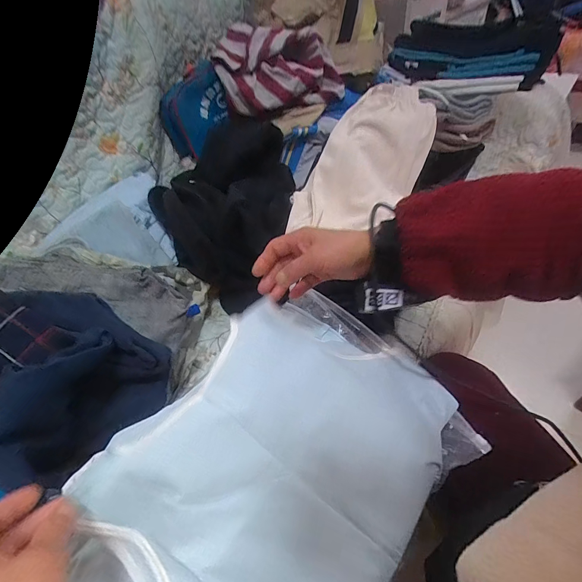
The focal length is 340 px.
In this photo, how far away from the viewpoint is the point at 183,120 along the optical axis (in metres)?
0.736

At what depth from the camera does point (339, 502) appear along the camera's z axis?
0.945ft

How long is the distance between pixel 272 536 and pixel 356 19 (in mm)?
1134

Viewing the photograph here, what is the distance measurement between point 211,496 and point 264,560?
0.061 meters

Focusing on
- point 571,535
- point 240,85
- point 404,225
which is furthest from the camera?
point 240,85

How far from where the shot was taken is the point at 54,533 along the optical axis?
21.3cm

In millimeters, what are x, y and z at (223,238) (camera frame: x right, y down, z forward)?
(-118, -91, 583)

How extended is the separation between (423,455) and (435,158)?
68.8cm

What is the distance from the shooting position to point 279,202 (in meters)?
0.712

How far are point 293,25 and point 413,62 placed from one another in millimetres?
365

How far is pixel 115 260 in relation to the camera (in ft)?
1.856

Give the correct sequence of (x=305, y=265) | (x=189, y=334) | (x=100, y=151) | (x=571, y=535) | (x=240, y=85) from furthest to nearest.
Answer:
1. (x=240, y=85)
2. (x=100, y=151)
3. (x=189, y=334)
4. (x=305, y=265)
5. (x=571, y=535)

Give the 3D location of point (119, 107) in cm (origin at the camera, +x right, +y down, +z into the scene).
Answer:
(-34.9, -37.3, 68.5)

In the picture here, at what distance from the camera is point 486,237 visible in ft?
0.921

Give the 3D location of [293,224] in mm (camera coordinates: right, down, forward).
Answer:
(4, -116, 588)

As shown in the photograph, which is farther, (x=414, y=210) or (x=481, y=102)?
(x=481, y=102)

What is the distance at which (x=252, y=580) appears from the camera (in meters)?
0.250

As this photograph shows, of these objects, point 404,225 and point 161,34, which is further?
point 161,34

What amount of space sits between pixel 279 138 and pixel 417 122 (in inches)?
12.93

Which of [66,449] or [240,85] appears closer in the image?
[66,449]

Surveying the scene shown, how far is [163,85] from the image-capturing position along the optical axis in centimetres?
74.3

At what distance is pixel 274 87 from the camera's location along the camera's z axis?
78.3 centimetres

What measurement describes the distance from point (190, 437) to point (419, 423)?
0.738 ft
